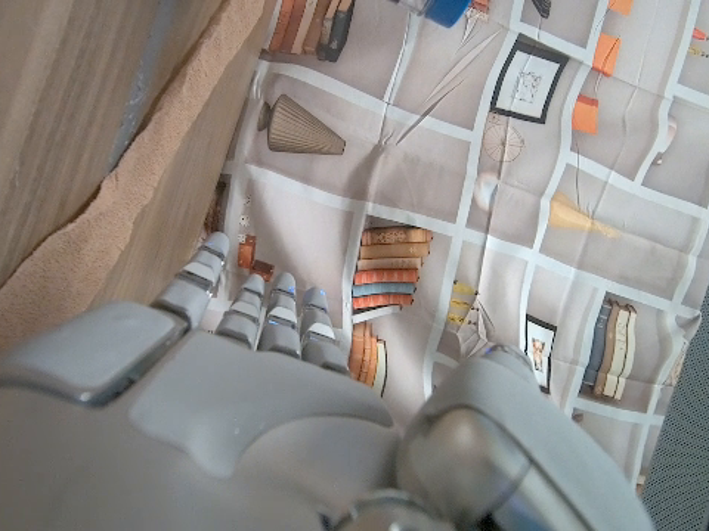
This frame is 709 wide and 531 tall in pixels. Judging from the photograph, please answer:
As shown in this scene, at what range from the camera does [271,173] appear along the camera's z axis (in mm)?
484

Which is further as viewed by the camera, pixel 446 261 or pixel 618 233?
pixel 618 233

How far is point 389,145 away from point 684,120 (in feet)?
1.690

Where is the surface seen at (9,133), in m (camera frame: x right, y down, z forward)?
(-0.147, -0.052, 0.125)

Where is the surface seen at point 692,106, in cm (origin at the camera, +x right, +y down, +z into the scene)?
(56.7, -24.8, 64.5)

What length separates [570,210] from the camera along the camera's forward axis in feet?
1.947

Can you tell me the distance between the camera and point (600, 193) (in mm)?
608

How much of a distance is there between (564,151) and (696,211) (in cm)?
27.5

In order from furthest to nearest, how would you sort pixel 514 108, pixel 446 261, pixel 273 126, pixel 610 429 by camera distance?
pixel 610 429, pixel 514 108, pixel 446 261, pixel 273 126

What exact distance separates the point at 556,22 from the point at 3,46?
713mm

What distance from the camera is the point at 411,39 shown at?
1.737ft

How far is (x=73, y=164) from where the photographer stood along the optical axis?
6.58 inches

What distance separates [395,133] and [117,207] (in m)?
0.423

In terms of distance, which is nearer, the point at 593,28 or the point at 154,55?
the point at 154,55

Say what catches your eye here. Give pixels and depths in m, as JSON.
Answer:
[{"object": "tan strip", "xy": [118, 238], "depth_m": 0.232}]

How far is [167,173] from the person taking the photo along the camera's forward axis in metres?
0.288

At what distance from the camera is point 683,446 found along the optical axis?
117.3 cm

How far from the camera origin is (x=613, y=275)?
0.632 meters
